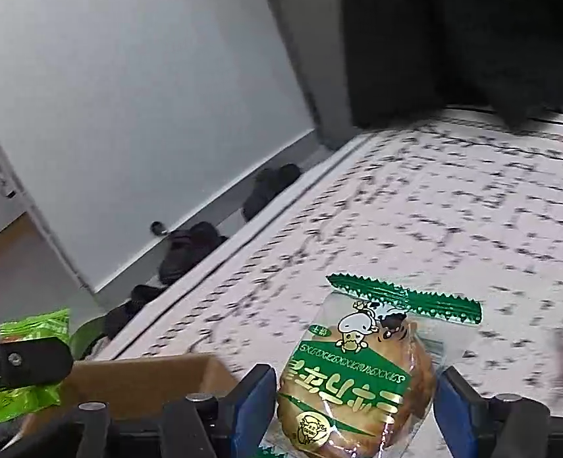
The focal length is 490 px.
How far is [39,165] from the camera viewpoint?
46.17 inches

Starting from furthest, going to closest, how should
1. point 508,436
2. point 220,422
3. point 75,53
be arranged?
point 75,53 > point 220,422 > point 508,436

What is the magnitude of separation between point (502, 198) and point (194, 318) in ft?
0.943

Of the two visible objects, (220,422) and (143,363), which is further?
(143,363)

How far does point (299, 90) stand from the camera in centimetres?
158.9

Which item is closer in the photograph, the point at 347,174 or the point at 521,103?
the point at 521,103

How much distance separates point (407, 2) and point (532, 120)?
0.582 feet

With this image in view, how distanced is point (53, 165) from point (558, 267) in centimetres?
121.1

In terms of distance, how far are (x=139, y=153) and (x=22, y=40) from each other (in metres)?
0.468

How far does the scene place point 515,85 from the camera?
435 millimetres

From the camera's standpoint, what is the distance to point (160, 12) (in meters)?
1.252

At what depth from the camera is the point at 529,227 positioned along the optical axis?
34.6 cm

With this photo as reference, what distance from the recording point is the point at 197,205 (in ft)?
4.851

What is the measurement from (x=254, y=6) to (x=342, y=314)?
146.1 cm

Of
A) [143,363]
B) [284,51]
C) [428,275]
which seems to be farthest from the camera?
[284,51]

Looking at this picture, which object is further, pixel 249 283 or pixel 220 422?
pixel 249 283

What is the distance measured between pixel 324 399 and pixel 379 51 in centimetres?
46.1

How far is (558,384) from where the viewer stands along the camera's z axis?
242mm

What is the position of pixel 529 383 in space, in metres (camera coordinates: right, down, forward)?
(0.144, 0.091, 0.253)

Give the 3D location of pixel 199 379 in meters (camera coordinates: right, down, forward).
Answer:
(-0.047, 0.083, 0.264)

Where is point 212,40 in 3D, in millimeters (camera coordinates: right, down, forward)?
(-215, -550, 1366)

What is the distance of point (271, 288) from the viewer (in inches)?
16.89

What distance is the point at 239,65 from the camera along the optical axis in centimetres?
143.9
